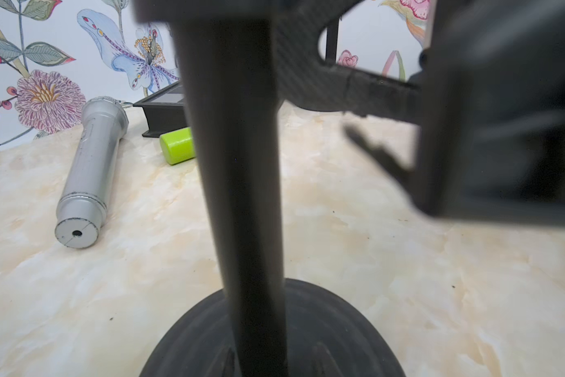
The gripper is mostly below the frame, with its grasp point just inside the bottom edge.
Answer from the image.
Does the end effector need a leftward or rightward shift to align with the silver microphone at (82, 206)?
The silver microphone at (82, 206)? left.

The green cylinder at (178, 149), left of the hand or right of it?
Looks like left.

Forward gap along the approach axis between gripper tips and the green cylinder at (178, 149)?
Something like 21.8 centimeters.

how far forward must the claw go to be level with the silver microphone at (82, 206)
Roughly 11.4 centimeters.

